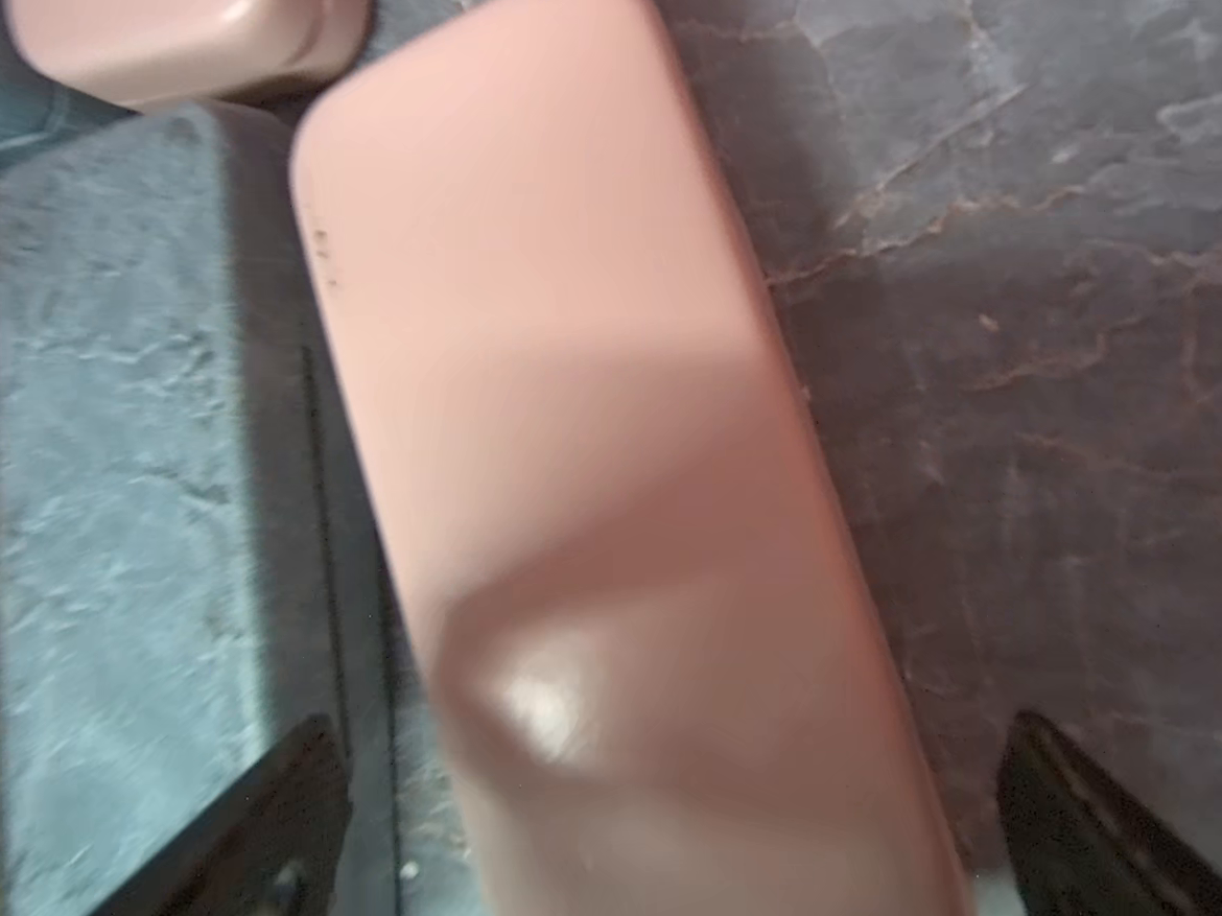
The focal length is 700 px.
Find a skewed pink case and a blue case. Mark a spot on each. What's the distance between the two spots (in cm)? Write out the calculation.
Skewed pink case: pixel (567, 356), depth ≈ 10.9 cm
Blue case: pixel (143, 453), depth ≈ 12.4 cm
Offset across the image ≈ 7.9 cm
Depth offset = 12.4 − 10.9 = 1.5 cm
Straight-line distance = √(offset across the image² + depth offset²) = √(7.9² + 1.5²) = 8.0 cm
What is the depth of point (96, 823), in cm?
12.6
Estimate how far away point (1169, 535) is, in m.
0.110
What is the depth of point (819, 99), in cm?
12.7
